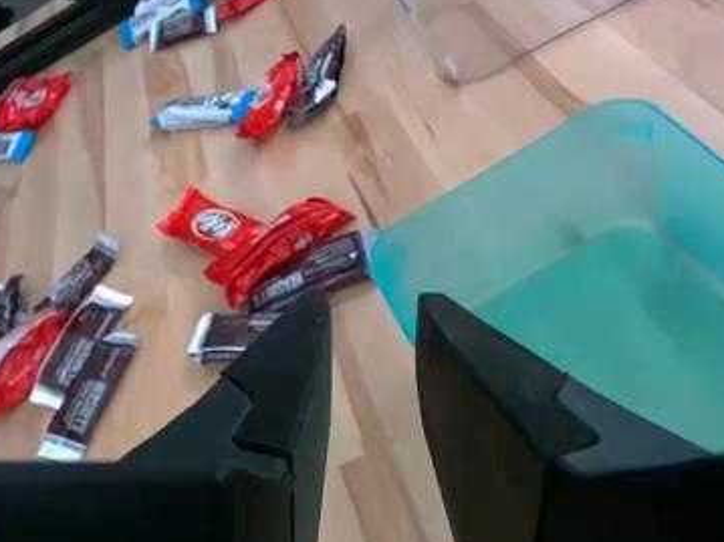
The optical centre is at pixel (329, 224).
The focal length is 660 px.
From the spot where the gripper fingertips meet, where is the red candy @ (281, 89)? I want three numbers in inches, along the camera axes x right, y down, z forward. (-1.6, -4.3, 13.7)
